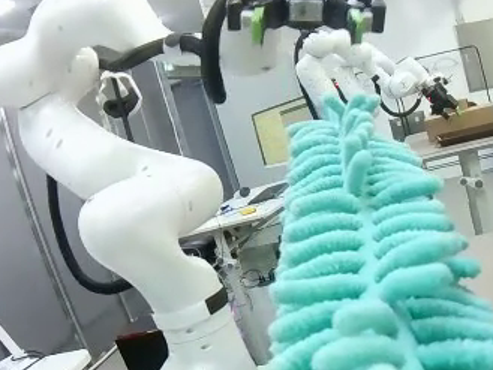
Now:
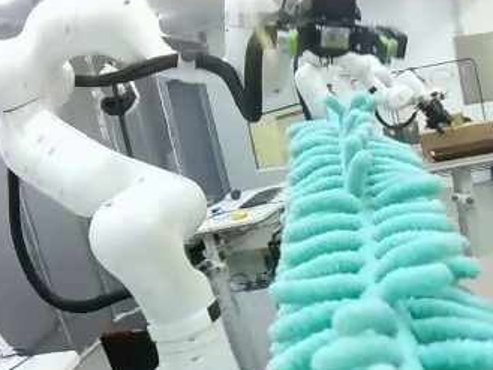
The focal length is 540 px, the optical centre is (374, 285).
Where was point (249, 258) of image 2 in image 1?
[261, 254]
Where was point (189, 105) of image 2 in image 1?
[194, 108]
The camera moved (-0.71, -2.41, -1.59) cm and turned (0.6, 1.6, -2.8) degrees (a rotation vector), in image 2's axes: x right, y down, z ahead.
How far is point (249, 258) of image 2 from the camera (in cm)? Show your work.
In image 1: (261, 254)
Lens distortion: small
Corrected for the turn = (261, 254) rotated by (-0.6, -1.6, 2.8) degrees = (247, 254)
Disparity in y = 254 − 258 = -4 px, too small to triangulate
Depth ≈ 239.1 cm
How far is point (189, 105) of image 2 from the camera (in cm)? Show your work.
In image 1: (194, 108)
Lens distortion: too large to triangulate
Depth ≈ 501.4 cm
